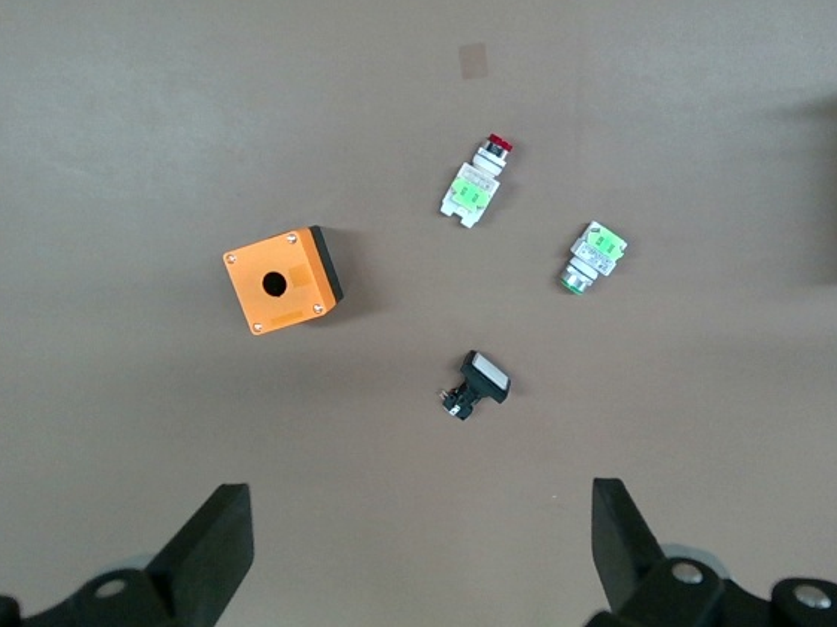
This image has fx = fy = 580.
the orange box @ (283, 276) approach depth from the fingertips (m) = 0.330
horizontal and vertical gripper correction for the orange box @ (283, 276) (m) = left by 0.142 / up by 0.033
